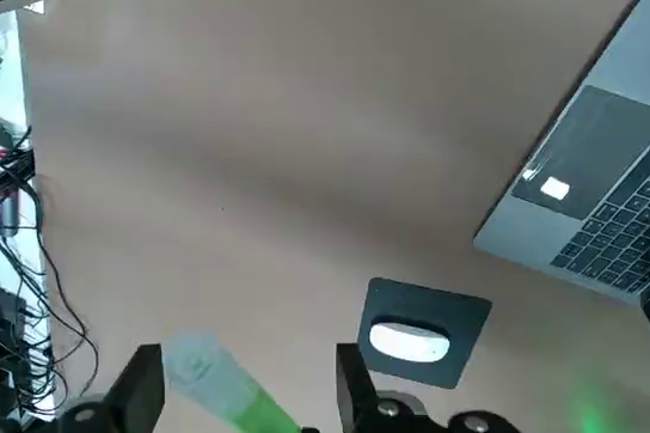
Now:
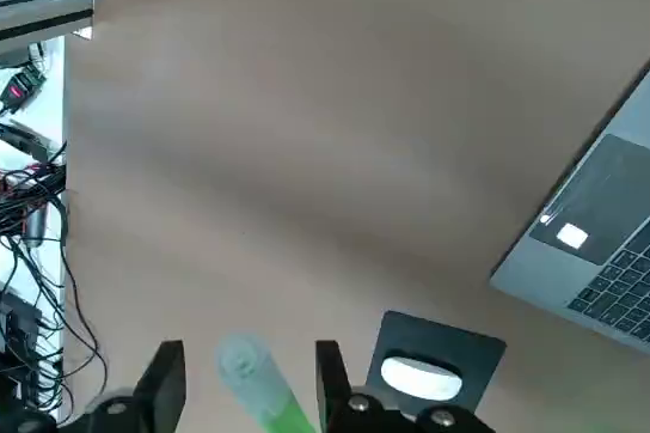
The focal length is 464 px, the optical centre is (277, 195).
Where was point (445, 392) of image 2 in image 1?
[433, 354]
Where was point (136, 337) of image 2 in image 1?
[123, 320]
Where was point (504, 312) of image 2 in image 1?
[489, 272]
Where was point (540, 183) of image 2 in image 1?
[520, 140]
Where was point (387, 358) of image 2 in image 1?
[375, 324]
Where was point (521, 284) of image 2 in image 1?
[504, 243]
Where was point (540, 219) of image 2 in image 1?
[523, 175]
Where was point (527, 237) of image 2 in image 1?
[509, 195]
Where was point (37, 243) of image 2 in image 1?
[12, 232]
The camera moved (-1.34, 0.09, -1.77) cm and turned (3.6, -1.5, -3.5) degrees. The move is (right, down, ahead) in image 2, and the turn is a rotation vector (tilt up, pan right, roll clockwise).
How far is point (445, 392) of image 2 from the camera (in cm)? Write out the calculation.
Same point in image 1: (433, 354)
Lens distortion: small
Corrected for the turn = (433, 354) rotated by (-3.6, 1.5, 3.5) degrees = (439, 399)
Parallax in y = 399 - 392 = 7 px, too small to triangulate
Depth by eye ≈ 66.7 cm
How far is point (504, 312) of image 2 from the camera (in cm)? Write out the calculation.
Same point in image 1: (489, 272)
Lens distortion: small
Corrected for the turn = (489, 272) rotated by (-3.6, 1.5, 3.5) degrees = (501, 317)
Parallax in y = 317 - 312 = 5 px, too small to triangulate
Depth by eye ≈ 58.7 cm
